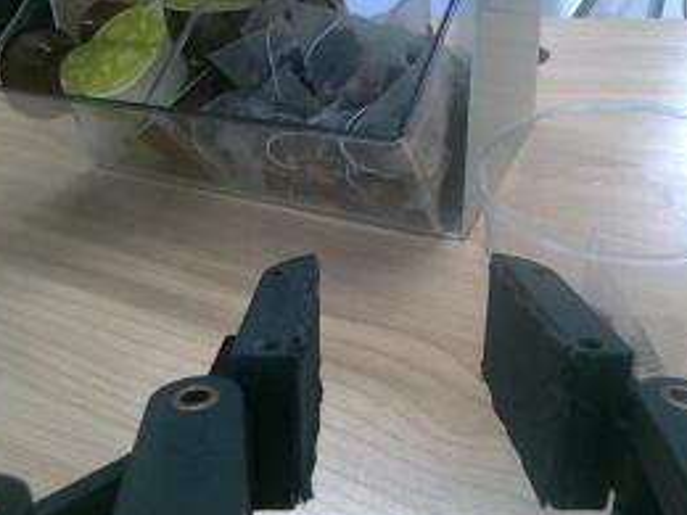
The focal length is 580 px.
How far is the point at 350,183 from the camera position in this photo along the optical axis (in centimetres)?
26.1

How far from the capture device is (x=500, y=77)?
26.9 centimetres

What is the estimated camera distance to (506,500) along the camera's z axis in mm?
176

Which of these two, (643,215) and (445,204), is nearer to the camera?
(643,215)

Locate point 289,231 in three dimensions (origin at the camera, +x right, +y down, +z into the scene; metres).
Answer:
(-0.028, -0.014, 0.301)

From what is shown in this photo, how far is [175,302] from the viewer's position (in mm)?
272

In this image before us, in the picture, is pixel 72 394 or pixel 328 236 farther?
pixel 328 236

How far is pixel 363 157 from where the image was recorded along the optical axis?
0.236 m

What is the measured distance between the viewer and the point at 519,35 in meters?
0.281

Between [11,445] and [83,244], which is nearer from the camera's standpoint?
[11,445]

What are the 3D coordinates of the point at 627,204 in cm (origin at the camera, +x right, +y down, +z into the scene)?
(8.4, -1.6, 16.7)

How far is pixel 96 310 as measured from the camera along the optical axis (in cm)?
27.6

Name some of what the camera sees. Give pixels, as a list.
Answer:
- clear plastic cup [630, 202]

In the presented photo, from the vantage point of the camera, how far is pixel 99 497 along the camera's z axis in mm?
64

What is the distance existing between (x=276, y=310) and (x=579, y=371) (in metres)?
0.043

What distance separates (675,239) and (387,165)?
4.34 inches

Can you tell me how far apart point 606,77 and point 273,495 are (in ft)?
1.265

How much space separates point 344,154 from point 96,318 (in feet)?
0.462
